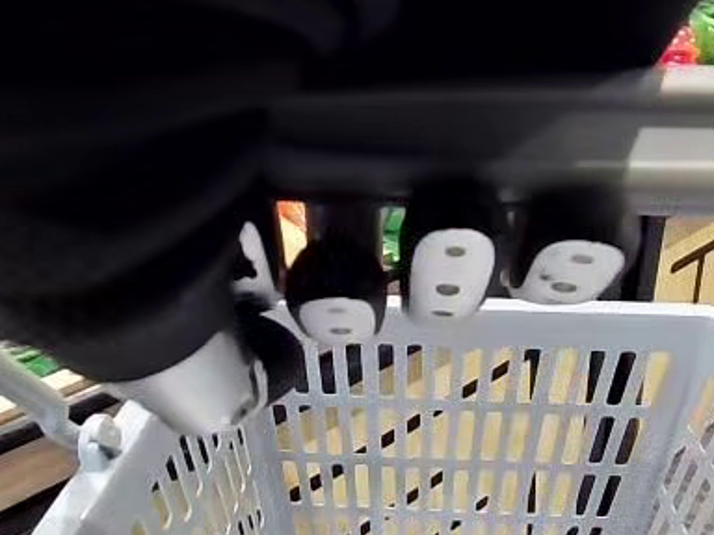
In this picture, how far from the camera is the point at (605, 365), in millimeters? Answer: 285 millimeters from the camera.
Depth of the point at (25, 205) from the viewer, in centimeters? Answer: Around 5.2 centimeters.
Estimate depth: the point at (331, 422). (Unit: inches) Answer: Depth: 16.8 inches.
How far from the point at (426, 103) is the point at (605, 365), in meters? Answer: About 0.257 meters apart.
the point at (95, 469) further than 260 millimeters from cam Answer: no
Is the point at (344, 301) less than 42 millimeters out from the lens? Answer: no
